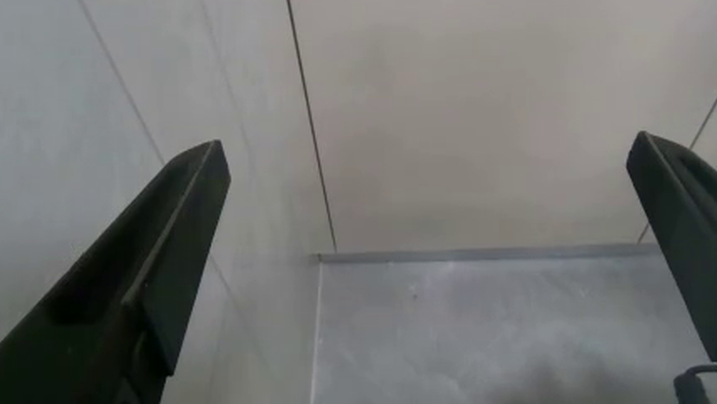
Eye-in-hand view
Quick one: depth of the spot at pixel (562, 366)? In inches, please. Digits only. 28.3
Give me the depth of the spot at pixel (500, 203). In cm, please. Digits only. 59.1
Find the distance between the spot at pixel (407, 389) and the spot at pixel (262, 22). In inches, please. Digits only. 19.8
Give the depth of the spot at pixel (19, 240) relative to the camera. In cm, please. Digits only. 20.0
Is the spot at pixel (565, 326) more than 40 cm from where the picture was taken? yes
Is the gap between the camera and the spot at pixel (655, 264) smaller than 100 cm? yes
